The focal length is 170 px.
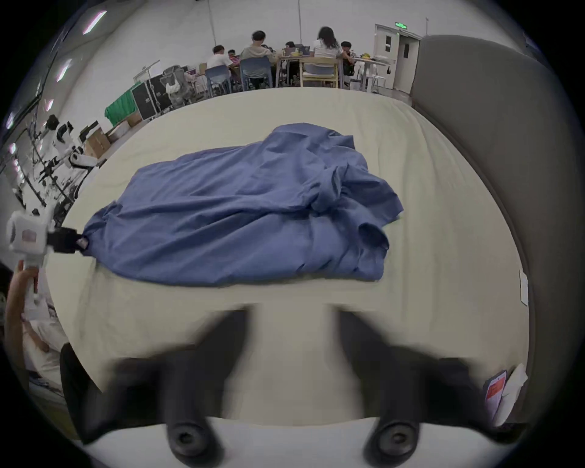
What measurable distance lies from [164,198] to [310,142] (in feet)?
1.072

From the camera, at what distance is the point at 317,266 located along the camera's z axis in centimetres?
19.7

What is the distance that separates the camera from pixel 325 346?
15.8 centimetres

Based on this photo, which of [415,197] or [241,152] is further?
[241,152]

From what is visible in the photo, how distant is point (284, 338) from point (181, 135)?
2.392 ft

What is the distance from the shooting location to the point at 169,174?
35.8 centimetres

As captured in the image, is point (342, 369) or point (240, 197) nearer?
point (342, 369)

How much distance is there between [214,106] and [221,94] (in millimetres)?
3333

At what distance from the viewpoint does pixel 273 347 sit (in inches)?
6.32

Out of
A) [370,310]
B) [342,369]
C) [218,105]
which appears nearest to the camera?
[342,369]

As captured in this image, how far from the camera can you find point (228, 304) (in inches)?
7.45

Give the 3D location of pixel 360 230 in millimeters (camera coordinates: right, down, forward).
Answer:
(86, -5, 210)

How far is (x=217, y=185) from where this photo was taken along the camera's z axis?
0.305 metres

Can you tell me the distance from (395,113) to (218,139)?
0.710 metres

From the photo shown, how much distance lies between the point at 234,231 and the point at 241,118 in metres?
0.516

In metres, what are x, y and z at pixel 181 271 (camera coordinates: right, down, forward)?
(-0.153, 0.050, 0.204)

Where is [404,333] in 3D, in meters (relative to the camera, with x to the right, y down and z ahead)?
(0.131, 0.116, 0.154)

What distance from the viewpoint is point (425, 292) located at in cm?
17.6

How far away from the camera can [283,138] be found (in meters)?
0.318

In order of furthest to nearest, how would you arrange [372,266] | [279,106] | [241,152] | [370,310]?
[279,106] → [241,152] → [372,266] → [370,310]

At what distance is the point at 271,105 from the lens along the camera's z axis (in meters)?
0.586

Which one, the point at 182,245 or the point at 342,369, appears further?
the point at 182,245

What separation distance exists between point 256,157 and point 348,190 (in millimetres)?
215
